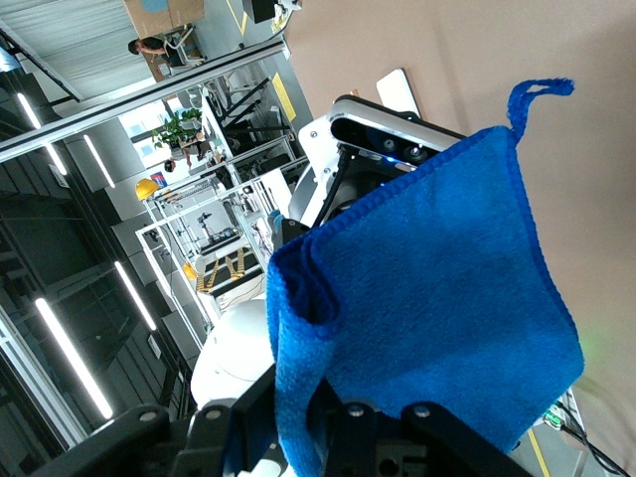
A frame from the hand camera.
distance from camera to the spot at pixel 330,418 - 4.4 in
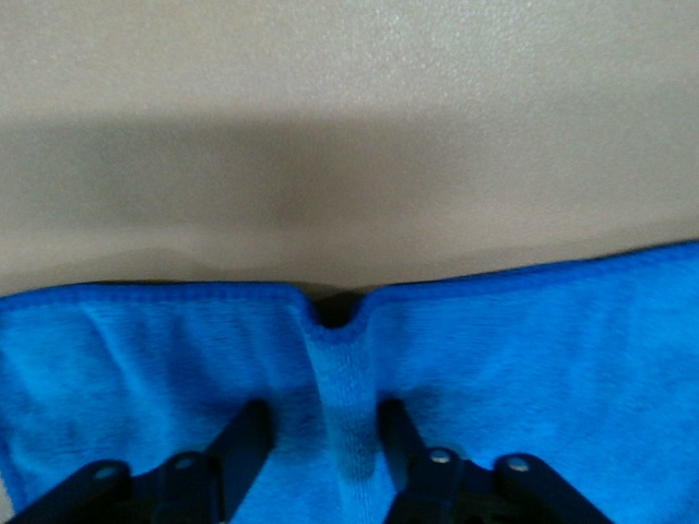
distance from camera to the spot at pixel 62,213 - 5.2 in
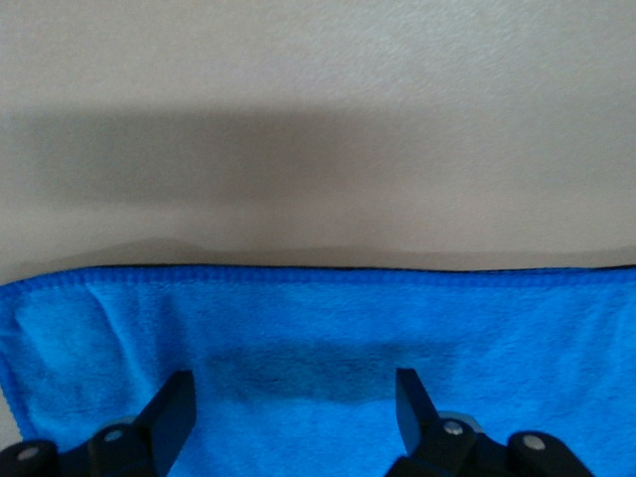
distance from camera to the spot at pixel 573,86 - 4.8 in
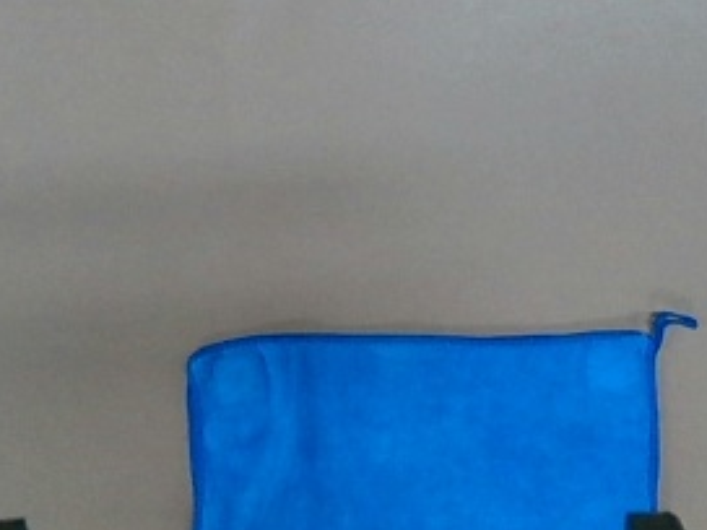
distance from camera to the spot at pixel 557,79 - 23.5 in
